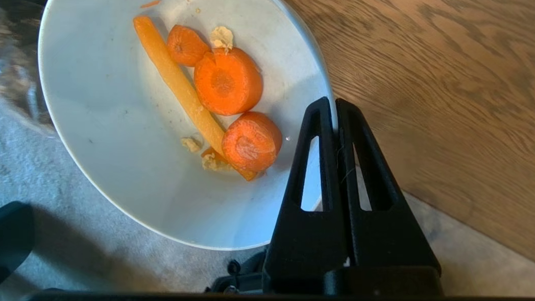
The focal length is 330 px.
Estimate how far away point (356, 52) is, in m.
0.565
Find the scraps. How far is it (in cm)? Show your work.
Pixel: (223, 83)
Endpoints: (217, 48), (238, 113)
Size in the image = sqrt((238 - 217)^2 + (113 - 48)^2) = 68 px
True size: about 3.1 cm
Distance = focal length * true size / size in the image = 330 * 3.1 / 68 = 15.0 cm
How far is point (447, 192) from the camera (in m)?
0.669
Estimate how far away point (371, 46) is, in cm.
55.7
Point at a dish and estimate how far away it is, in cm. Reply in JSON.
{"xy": [106, 114], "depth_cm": 15.4}
